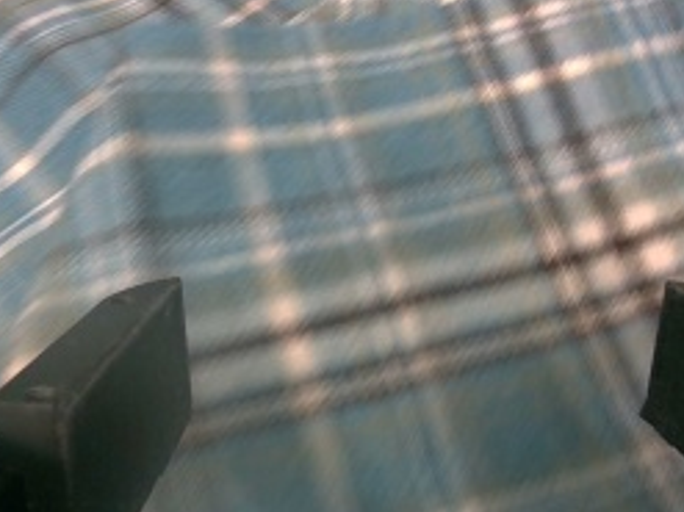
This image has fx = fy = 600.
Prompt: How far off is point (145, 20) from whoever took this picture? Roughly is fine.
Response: Roughly 15 cm.

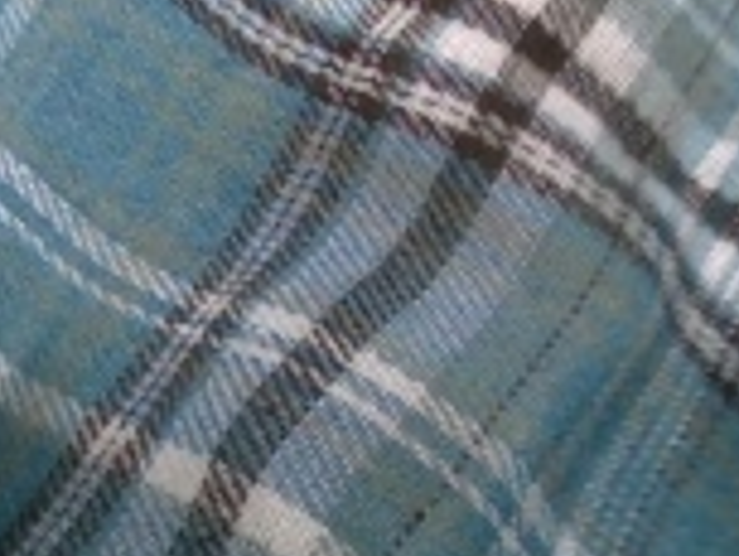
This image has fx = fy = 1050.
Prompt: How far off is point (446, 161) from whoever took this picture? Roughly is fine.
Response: Roughly 9 cm.

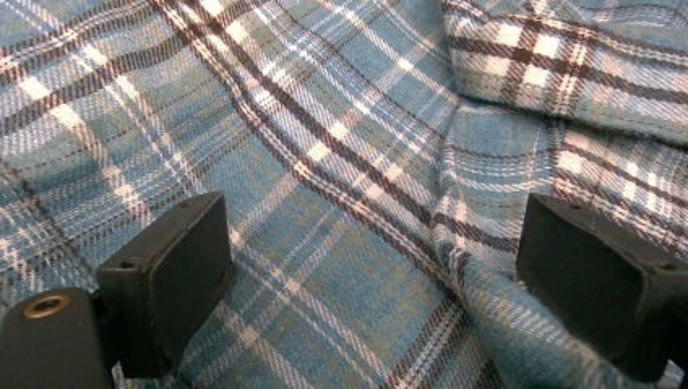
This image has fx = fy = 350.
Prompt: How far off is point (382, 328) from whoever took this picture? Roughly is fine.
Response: Roughly 8 cm.

